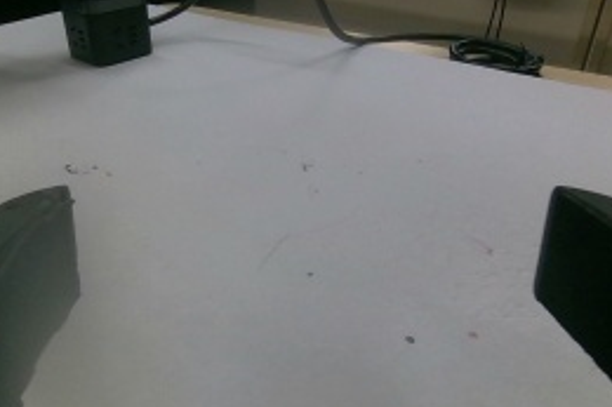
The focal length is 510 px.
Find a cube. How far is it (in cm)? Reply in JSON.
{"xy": [104, 24], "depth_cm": 42.8}
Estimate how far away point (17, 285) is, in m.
0.07
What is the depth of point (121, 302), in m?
0.19
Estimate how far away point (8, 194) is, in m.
0.26
